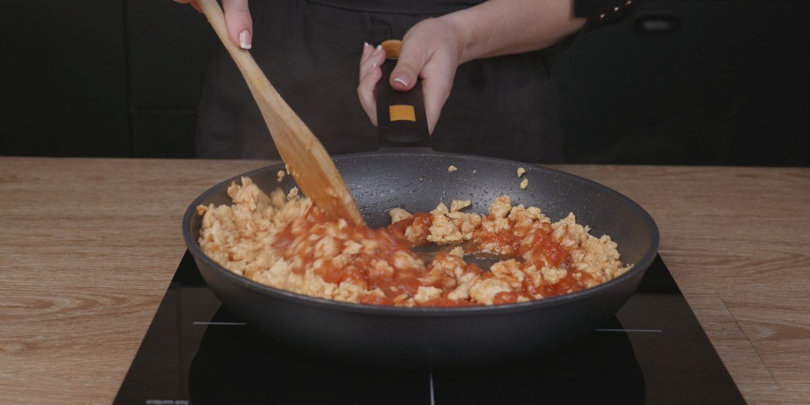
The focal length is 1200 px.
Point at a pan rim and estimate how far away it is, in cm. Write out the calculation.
Location: (422, 312)
Edges: (185, 244), (655, 254)
Span in the image = √((655 - 185)² + (254 - 244)²) = 470 px
Real span ≈ 27.4 cm
Depth = focal length × real span / span in the image = 1200 × 27.4 / 470 = 70.0 cm
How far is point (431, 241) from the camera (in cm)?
93.0
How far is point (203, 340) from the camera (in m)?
0.776
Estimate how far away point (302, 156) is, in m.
0.862
